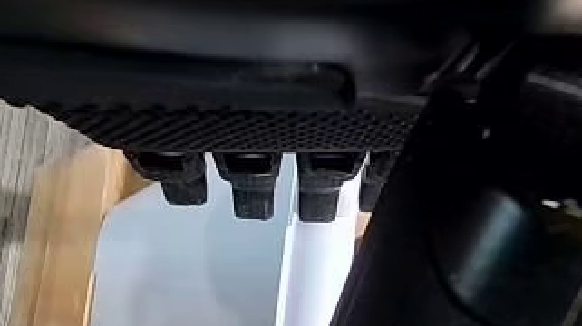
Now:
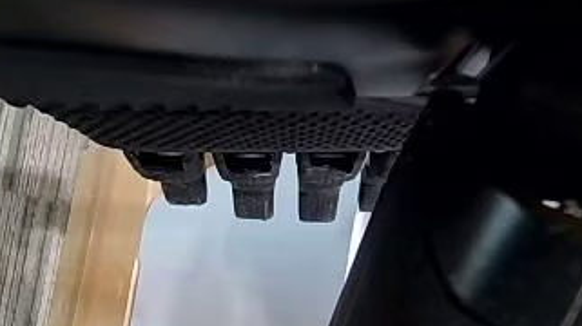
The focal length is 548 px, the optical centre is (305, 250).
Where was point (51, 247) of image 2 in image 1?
[8, 263]
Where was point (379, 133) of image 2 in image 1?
on the gripper
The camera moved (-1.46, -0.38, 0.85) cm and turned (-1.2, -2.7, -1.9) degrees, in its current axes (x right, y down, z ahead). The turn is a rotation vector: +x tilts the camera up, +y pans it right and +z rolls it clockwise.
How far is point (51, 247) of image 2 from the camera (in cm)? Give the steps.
Same point in image 1: (8, 263)
Lens distortion: small
Corrected for the turn = (8, 263) rotated by (1.2, 2.7, 1.9) degrees = (41, 242)
Disparity in x = 41 - 51 = -10 px
Pixels from centre = 41 - 305 = -264 px
Depth = (focal length × move right - pixels from centre × move ahead) / disparity = (548 × (-1.46) - (-264) × 0.85) / (-10) = (-800.08 - (-224.4)) / (-10) = -575.68 / (-10) = 57.6 cm
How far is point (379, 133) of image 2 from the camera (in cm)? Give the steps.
Same point in image 1: it moves with the camera, so can't triangulate
Estimated depth ≈ 9.6 cm
